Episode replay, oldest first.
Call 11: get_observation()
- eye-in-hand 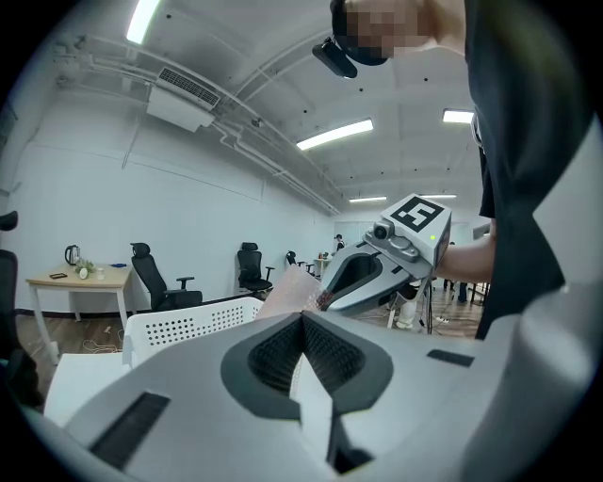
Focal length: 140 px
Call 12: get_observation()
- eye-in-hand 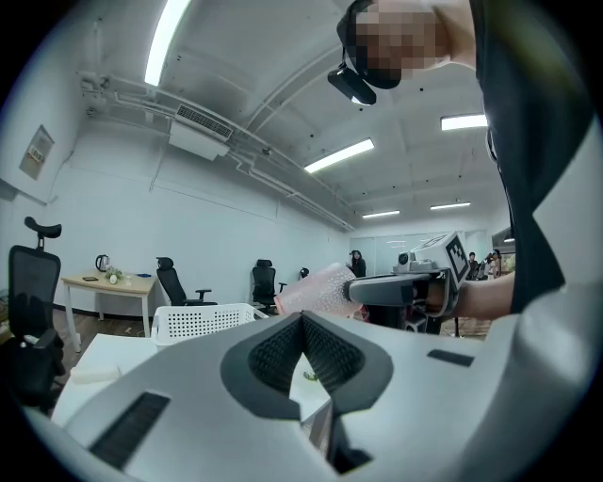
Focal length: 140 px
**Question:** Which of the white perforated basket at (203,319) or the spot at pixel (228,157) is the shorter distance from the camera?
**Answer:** white perforated basket at (203,319)

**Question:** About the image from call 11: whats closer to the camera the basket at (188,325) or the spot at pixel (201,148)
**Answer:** basket at (188,325)

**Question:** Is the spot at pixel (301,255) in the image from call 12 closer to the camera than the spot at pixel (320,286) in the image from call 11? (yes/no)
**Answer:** No

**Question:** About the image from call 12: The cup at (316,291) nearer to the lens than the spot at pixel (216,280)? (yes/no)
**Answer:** Yes

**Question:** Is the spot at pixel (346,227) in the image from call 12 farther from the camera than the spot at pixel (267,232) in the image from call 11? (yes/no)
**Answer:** Yes

